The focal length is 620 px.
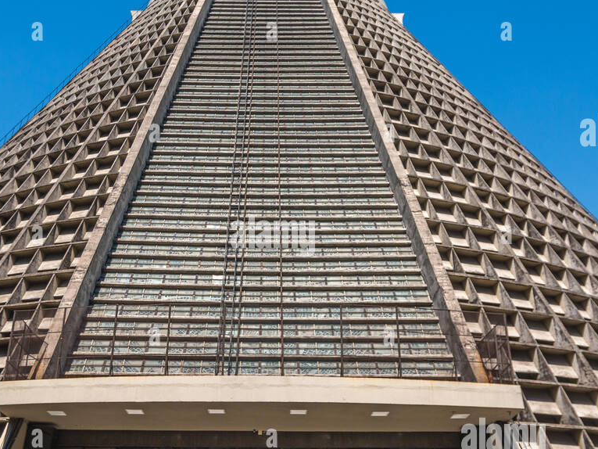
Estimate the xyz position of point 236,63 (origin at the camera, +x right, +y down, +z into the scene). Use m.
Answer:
(-3.06, -7.75, 30.70)

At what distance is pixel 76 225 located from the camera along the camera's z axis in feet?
68.6

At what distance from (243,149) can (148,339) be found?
34.5 ft

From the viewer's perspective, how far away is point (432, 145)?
25.5 meters

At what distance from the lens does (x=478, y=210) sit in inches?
882

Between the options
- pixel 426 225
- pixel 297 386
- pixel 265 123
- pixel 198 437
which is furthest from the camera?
pixel 265 123

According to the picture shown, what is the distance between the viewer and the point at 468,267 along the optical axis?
19.7 meters

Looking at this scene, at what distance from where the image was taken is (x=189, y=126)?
85.0ft

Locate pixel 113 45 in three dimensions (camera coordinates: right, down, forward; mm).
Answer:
(-10965, -10508, 37146)

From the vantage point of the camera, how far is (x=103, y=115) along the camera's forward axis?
26.7 metres

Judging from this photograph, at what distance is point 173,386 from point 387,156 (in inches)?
543

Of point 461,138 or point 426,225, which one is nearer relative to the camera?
point 426,225

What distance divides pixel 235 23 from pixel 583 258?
72.6 feet

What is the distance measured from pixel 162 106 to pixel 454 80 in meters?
18.5

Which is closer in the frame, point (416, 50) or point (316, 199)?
point (316, 199)

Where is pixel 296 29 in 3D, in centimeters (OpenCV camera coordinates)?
(-16, -1054, 3466)

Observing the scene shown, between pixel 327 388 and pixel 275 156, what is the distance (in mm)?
12952

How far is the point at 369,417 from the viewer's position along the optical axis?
1382cm

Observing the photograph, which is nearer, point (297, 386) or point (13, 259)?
point (297, 386)

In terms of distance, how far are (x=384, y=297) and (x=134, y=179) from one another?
398 inches

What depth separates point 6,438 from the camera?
1352 cm

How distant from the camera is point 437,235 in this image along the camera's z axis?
66.6ft

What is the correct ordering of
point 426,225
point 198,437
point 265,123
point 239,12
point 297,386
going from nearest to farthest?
point 297,386 < point 198,437 < point 426,225 < point 265,123 < point 239,12
